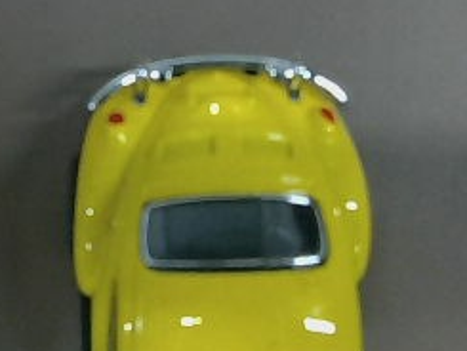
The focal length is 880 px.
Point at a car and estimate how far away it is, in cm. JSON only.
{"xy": [222, 227], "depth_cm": 12.9}
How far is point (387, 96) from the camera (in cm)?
15.4
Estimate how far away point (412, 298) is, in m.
0.161
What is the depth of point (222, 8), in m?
0.151
